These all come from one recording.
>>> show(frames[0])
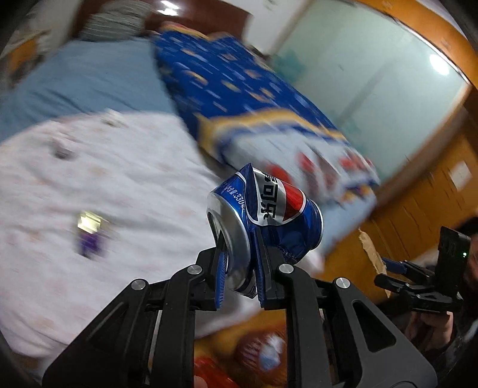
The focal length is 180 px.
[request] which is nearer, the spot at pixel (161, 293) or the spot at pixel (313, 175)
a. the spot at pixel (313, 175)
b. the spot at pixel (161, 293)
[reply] b
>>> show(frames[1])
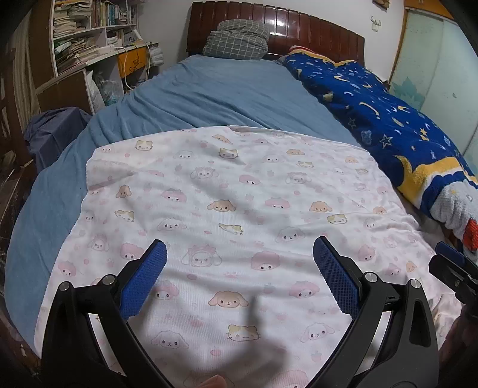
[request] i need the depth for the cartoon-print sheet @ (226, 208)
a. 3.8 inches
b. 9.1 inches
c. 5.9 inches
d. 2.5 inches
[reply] b
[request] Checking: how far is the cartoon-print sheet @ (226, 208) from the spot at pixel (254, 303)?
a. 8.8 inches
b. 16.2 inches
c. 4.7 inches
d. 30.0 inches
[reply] c
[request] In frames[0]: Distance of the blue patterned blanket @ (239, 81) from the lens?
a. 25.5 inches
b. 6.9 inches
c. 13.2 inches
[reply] a
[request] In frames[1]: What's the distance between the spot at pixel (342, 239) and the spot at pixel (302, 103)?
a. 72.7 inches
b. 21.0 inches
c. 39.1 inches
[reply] b
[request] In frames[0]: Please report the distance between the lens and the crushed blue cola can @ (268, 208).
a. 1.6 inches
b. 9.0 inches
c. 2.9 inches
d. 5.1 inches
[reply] d
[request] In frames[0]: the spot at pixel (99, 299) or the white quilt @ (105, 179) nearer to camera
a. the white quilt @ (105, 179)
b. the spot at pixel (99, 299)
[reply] b
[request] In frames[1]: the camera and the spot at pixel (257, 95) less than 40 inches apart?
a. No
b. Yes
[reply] b
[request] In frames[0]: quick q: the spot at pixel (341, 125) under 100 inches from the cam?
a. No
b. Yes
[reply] b
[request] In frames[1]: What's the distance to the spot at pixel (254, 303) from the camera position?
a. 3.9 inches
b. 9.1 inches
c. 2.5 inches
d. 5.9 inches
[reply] d
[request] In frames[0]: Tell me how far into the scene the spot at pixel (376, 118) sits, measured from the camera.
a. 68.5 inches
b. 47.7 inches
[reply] b
